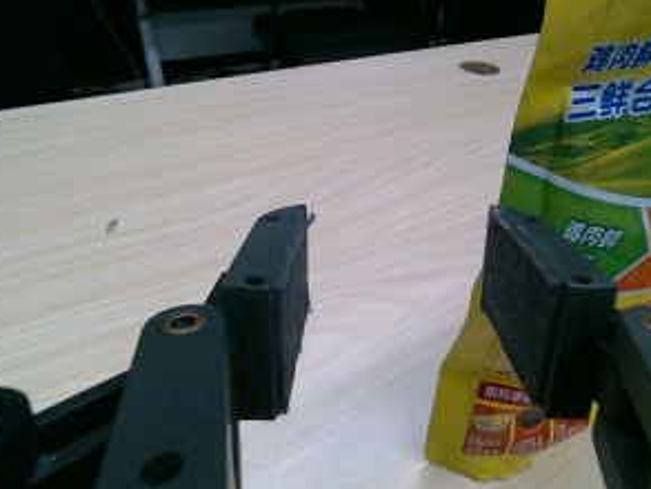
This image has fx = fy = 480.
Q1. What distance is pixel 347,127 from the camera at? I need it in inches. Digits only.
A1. 17.0

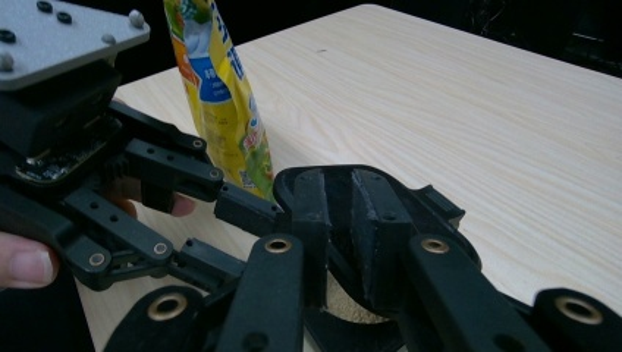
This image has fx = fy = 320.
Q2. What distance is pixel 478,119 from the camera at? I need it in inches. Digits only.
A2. 13.6

